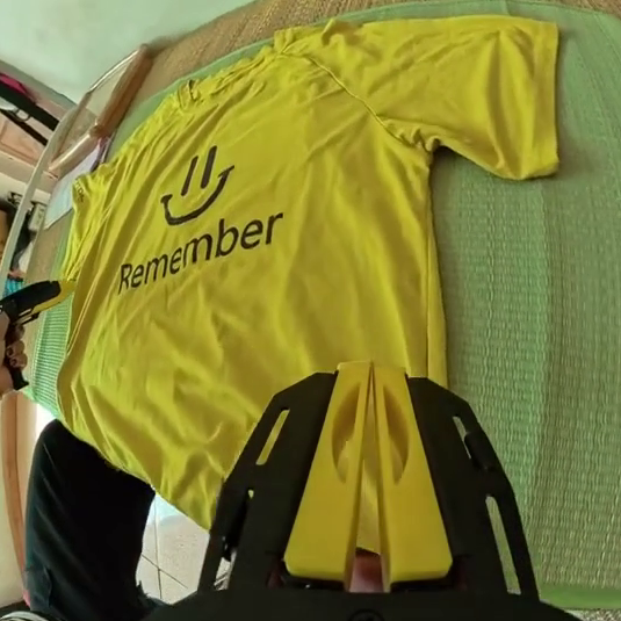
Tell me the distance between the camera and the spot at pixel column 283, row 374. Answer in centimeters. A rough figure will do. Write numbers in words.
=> Thirty centimetres
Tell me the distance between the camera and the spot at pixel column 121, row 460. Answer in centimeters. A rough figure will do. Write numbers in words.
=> Thirty-eight centimetres
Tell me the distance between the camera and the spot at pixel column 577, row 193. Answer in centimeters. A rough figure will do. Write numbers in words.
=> Twenty-three centimetres
